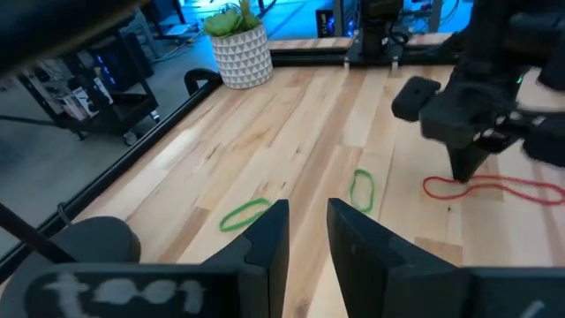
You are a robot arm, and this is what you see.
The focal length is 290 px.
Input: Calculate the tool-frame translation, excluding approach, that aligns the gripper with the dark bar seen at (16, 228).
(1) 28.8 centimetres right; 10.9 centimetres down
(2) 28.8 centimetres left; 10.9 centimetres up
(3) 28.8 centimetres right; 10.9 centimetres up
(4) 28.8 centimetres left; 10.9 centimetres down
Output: 4
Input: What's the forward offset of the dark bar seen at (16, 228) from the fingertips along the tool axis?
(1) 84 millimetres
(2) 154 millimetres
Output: 2
